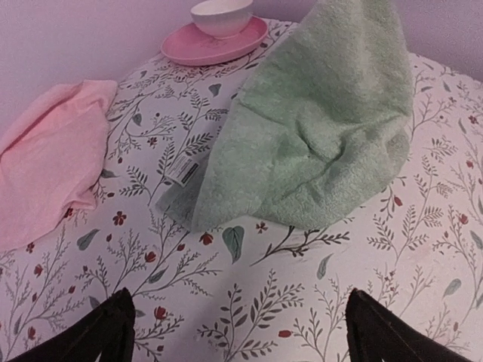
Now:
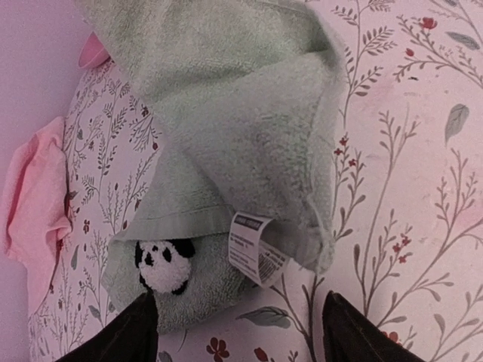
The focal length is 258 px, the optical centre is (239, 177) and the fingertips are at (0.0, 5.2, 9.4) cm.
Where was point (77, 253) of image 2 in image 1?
[93, 236]
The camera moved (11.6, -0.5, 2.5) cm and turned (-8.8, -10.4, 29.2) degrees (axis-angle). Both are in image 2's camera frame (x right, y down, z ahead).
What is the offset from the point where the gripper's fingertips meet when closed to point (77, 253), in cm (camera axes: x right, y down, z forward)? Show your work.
Match in image 1: (93, 236)
Lens distortion: too large to triangulate
Estimated depth ≈ 24.7 cm
Right of the camera ≈ -18.6 cm
Down from the camera ≈ 8.7 cm
Offset = (right, down, depth) − fingertips = (-18.6, 8.7, 24.7) − (0.0, 5.2, 9.4) = (-18.6, 3.5, 15.3) cm
Between the fingers? no
